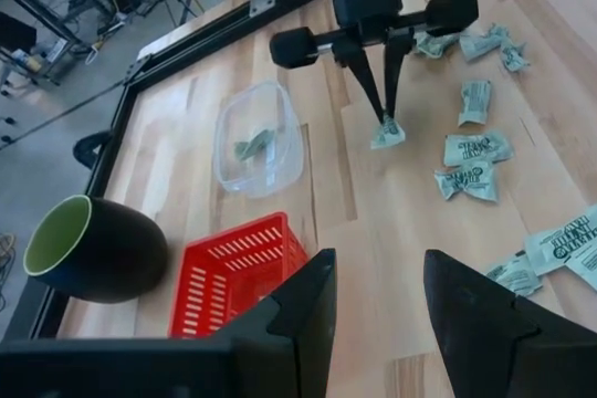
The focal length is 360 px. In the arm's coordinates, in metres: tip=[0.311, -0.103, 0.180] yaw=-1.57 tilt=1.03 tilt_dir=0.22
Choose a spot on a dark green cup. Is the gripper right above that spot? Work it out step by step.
Dark green cup: pixel (91, 248)
Spot straight below the gripper: (455, 376)
Offset right in the picture: about -0.299 m
Offset up in the picture: about 0.112 m
Picture right, in the arm's axes = (cos(yaw), sin(yaw)) = (cos(-1.57), sin(-1.57)) = (0.001, -1.000)
Picture up, in the arm's axes = (-sin(yaw), cos(yaw)) = (1.000, 0.001)
Move = offset right * picture right + offset up * picture up = -0.299 * (0.001, -1.000) + 0.112 * (1.000, 0.001) = (0.112, 0.299) m
New position = tip + move = (0.311, -0.103) + (0.112, 0.299) = (0.423, 0.196) m
Distance to move = sqrt(0.112^2 + 0.299^2) = 0.319 m
Lined up (within 0.02 m)? 0.319 >= 0.02, so no
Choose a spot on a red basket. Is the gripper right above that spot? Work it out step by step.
Red basket: pixel (230, 275)
Spot straight below the gripper: (455, 376)
Offset right in the picture: about -0.200 m
Offset up in the picture: about 0.104 m
Picture right, in the arm's axes = (cos(yaw), sin(yaw)) = (cos(-1.57), sin(-1.57)) = (0.001, -1.000)
Picture up, in the arm's axes = (-sin(yaw), cos(yaw)) = (1.000, 0.001)
Move = offset right * picture right + offset up * picture up = -0.200 * (0.001, -1.000) + 0.104 * (1.000, 0.001) = (0.104, 0.200) m
New position = tip + move = (0.311, -0.103) + (0.104, 0.200) = (0.415, 0.097) m
Distance to move = sqrt(0.104^2 + 0.200^2) = 0.225 m
Lined up (within 0.02 m)? 0.225 >= 0.02, so no
